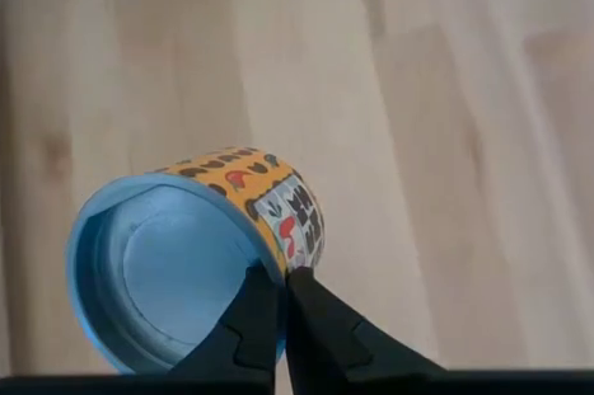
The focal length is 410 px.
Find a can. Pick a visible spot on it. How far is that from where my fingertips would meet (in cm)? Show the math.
Where the fingertips would meet: at (284, 288), depth: about 10.9 cm
Can: at (167, 283), depth: about 11.9 cm
Ahead = object depth - fingertip depth = 11.9 - 10.9 = 1.0 cm
Right of the fingertips: about -3.3 cm
Down from the fingertips: about 0.0 cm
Total distance = sqrt(ahead^2 + right^2 + down^2) = sqrt(1.0^2 + (-3.3)^2 + 0.0^2) = 3.4 cm
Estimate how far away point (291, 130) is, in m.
0.299
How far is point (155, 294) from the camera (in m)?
0.121
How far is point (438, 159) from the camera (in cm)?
27.4
